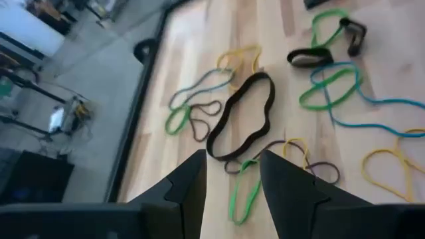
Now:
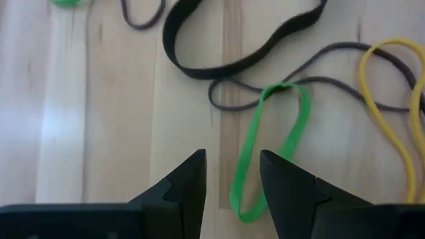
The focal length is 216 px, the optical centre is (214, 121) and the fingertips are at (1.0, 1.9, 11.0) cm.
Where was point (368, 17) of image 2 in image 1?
[287, 128]
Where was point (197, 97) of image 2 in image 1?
[220, 169]
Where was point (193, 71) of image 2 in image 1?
[219, 157]
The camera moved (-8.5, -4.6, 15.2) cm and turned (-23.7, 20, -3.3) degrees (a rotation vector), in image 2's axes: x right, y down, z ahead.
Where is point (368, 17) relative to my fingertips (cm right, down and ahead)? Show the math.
In image 1: (287, 128)
Lens distortion: small
With the camera's turn undone = (287, 128) rotated by (23.7, -20, 3.3) degrees = (212, 38)
Parallax in x = 212 - 368 = -156 px
Pixels from centre = 212 - 214 = -2 px
Depth = (focal length * move right - pixels from centre * move ahead) / parallax = (216 * (-8.5) - (-2) * 15.2) / (-156) = (-1836 - (-30.4)) / (-156) = -1805.6 / (-156) = 11.6 cm
Right of the camera ≈ 8.4 cm
Down from the camera ≈ -5.7 cm
Offset = (right, down, depth) - fingertips = (8.4, -5.7, 11.6) - (1.0, 1.9, 11.0) = (7.4, -7.6, 0.6) cm
Is that point where the fingertips would close? no
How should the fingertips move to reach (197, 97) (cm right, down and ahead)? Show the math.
In image 1: (220, 169)
Lens distortion: small
With the camera's turn undone = (220, 169) rotated by (23.7, -20, 3.3) degrees = (141, 76)
Parallax in x = 141 - 197 = -56 px
Pixels from centre = 141 - 214 = -73 px
Depth = (focal length * move right - pixels from centre * move ahead) / parallax = (216 * (-8.5) - (-73) * 15.2) / (-56) = (-1836 - (-1109.6)) / (-56) = -726.4 / (-56) = 13.0 cm
Right of the camera = (x - centre x) * depth / focal length = (197 - 214) * 13.0 / 216 = -1.0 cm
Down from the camera = (y - centre y) * depth / focal length = (97 - 121) * 13.0 / 216 = -1.4 cm
Offset = (right, down, depth) - fingertips = (-1.0, -1.4, 13.0) - (1.0, 1.9, 11.0) = (-2.0, -3.3, 2.0) cm
Is that point where the fingertips would close? no
